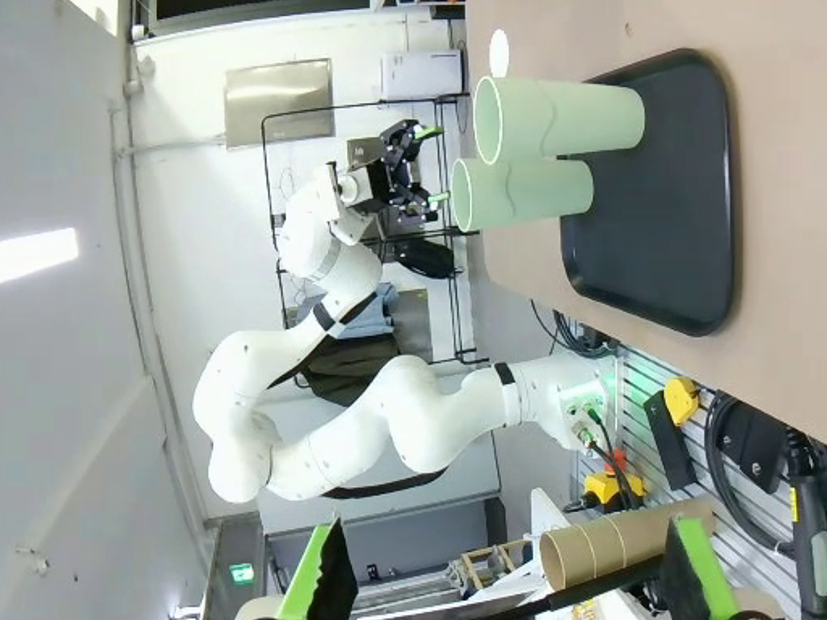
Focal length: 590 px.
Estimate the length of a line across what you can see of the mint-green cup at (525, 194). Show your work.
True size ~ 17.2 cm
Edges: (451, 194), (593, 194)
Size in pixels = 593 - 451 = 142 px
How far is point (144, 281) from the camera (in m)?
3.74
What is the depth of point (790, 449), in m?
0.60
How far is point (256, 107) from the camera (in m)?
3.76
